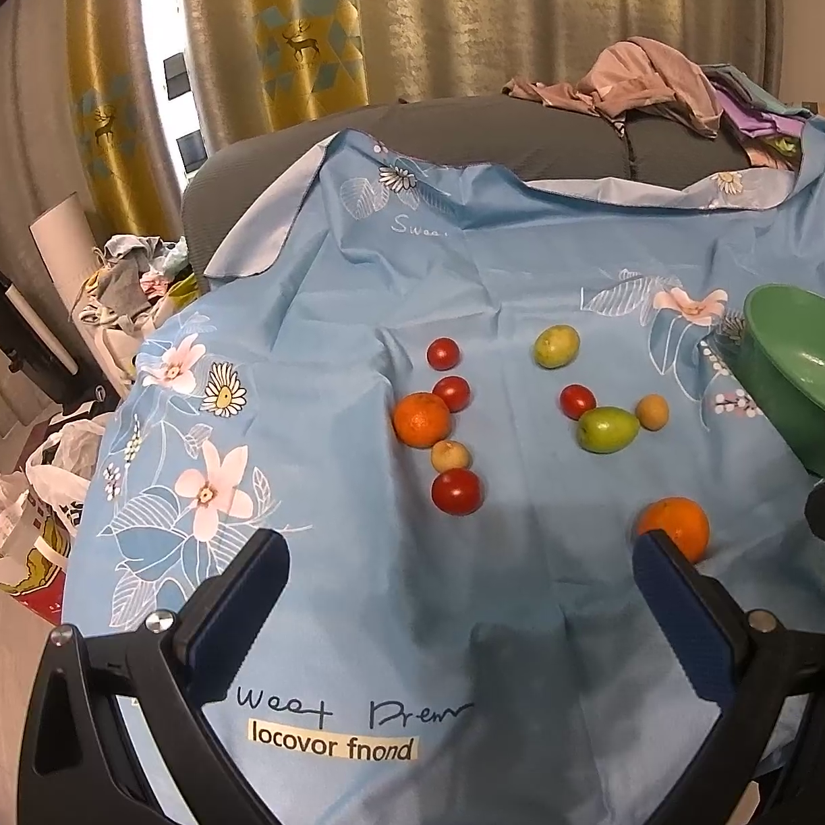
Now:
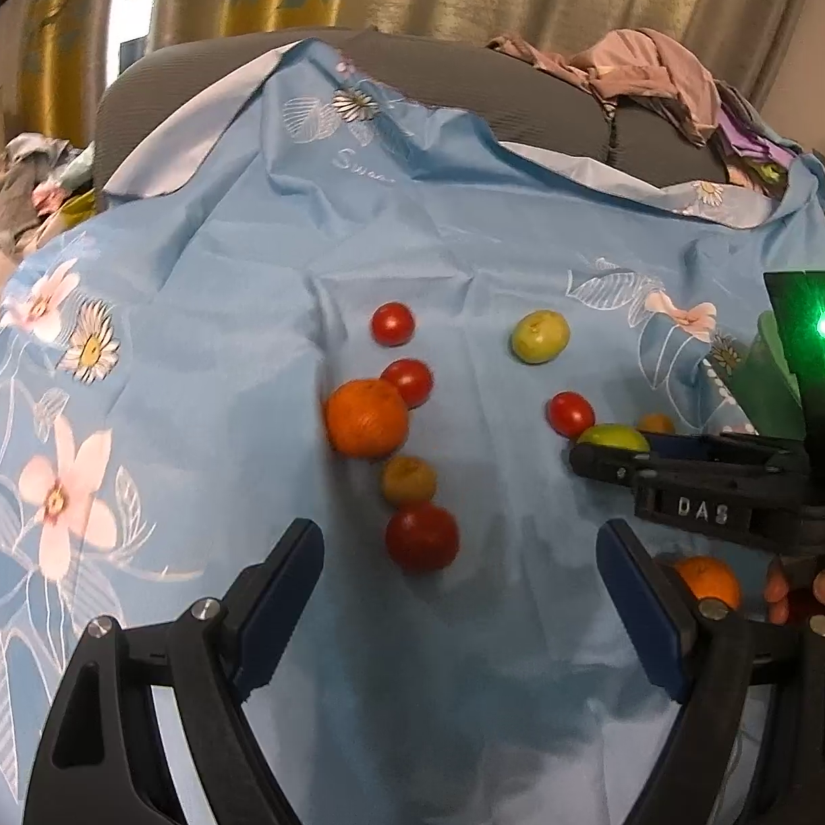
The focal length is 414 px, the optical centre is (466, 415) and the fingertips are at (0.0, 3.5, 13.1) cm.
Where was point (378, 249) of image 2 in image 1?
[429, 301]
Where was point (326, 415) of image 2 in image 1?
[393, 421]
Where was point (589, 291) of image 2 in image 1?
[601, 302]
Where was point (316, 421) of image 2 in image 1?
[387, 425]
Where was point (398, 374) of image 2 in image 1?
[444, 388]
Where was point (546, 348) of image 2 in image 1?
[558, 355]
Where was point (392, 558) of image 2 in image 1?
[435, 505]
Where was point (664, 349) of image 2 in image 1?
[669, 339]
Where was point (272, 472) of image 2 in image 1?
[358, 461]
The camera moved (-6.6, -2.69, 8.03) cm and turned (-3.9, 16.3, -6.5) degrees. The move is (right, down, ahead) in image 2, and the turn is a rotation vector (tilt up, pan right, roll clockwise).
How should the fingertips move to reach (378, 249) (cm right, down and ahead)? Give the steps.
Same point in image 1: (429, 301)
Lens distortion: too large to triangulate
Estimated depth ≈ 28.3 cm
Right of the camera ≈ -6.5 cm
Down from the camera ≈ -12.2 cm
From the fingertips = (right, down, depth) − fingertips = (-6.5, -12.2, 28.3) − (0.0, 3.5, 13.1) = (-6.5, -15.7, 15.2) cm
Would the fingertips close on that exact spot? no
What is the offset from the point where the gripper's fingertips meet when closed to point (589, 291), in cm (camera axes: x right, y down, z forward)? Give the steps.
Same point in image 1: (601, 302)
Lens distortion: small
Without the rotation = (601, 302) rotated by (3.9, -16.3, 6.5) degrees = (493, 287)
Disparity in x = 493 − 589 = -96 px
Pixels from centre = 493 − 466 = 27 px
Depth = (focal length × move right − pixels from centre × move ahead) ÷ disparity = (414 × (-6.6) − 27 × 8.03) ÷ (-96) = (-2732.4 − 216.81) ÷ (-96) = -2949.21 ÷ (-96) = 30.7 cm
Right of the camera ≈ 9.8 cm
Down from the camera ≈ -9.8 cm
From the fingertips = (right, down, depth) − fingertips = (9.8, -9.8, 30.7) − (0.0, 3.5, 13.1) = (9.8, -13.3, 17.6) cm
Would the fingertips close on that exact spot? no
